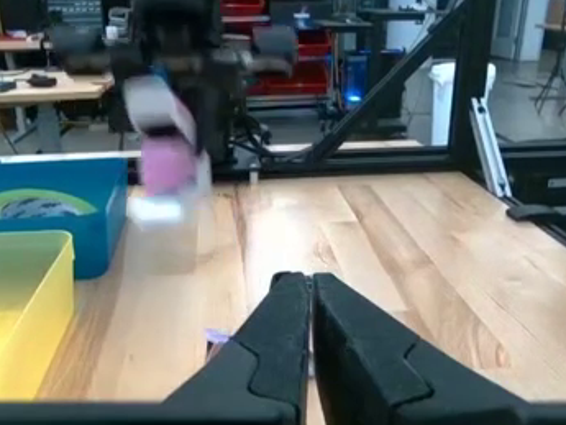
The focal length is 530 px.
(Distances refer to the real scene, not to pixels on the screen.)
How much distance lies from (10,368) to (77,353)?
3.57 inches

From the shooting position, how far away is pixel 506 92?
4327 millimetres

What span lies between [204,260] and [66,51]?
0.762 feet

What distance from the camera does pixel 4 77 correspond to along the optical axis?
206.5 centimetres

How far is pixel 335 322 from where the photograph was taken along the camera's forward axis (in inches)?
3.22

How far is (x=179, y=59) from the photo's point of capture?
386mm

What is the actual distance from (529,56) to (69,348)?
5.188m

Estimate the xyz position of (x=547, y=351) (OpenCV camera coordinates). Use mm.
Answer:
(192, 101, 392)

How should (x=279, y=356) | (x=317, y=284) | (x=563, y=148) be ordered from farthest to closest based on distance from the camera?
(x=563, y=148), (x=317, y=284), (x=279, y=356)

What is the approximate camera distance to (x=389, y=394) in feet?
0.200

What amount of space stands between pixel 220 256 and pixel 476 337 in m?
0.248

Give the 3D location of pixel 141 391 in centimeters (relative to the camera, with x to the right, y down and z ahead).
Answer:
(-9.4, 11.8, 34.8)

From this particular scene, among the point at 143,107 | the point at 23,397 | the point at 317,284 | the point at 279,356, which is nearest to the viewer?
the point at 279,356

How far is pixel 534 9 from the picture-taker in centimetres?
448.6

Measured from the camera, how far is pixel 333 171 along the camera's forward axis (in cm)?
76.8

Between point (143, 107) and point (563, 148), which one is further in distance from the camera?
point (563, 148)

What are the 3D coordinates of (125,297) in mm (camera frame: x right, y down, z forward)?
(-138, 75, 459)

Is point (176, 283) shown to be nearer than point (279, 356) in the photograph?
No

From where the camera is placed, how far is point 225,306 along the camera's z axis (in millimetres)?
446

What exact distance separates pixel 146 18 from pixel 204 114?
77 millimetres

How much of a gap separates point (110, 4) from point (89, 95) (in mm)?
2066

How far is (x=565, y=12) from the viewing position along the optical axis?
4483 millimetres

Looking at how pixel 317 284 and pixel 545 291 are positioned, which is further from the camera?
pixel 545 291
